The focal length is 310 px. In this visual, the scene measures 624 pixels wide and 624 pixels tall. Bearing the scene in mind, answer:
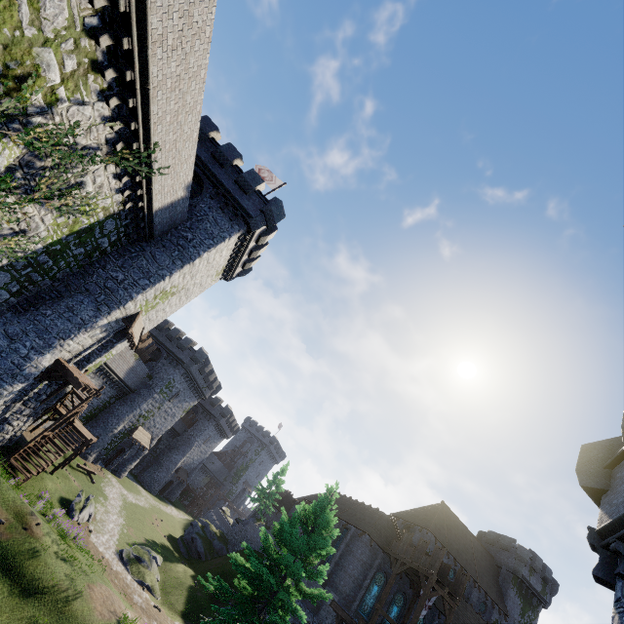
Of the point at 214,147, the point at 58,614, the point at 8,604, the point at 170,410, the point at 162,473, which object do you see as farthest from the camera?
the point at 162,473

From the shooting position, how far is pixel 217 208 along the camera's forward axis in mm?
22297

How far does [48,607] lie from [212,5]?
75.6 ft

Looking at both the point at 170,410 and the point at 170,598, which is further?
the point at 170,410

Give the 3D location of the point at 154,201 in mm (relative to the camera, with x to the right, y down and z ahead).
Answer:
(-8280, -5819, 16406)

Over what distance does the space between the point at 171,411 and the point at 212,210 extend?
108 ft

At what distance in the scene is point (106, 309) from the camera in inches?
690

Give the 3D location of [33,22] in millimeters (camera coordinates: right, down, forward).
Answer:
(-6744, -7004, 7559)

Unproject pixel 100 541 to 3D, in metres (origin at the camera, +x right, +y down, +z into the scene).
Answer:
(-15.13, 16.46, 22.36)

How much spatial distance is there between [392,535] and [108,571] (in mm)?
26509

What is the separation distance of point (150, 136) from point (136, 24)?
4048 mm

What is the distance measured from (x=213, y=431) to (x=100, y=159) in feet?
180

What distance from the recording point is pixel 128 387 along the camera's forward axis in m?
36.5

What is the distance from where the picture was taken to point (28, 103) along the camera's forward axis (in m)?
8.71

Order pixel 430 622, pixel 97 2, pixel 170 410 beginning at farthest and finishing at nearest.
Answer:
pixel 170 410
pixel 430 622
pixel 97 2

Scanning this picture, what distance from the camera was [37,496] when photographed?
19.7 meters

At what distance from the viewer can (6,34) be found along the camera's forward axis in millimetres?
7379

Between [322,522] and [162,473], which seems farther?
[162,473]

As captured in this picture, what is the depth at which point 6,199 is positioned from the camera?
10.8 meters

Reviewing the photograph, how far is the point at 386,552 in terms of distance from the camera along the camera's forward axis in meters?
30.8

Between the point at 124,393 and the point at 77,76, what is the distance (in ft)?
120

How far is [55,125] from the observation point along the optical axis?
9.52 m

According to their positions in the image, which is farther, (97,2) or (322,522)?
(322,522)
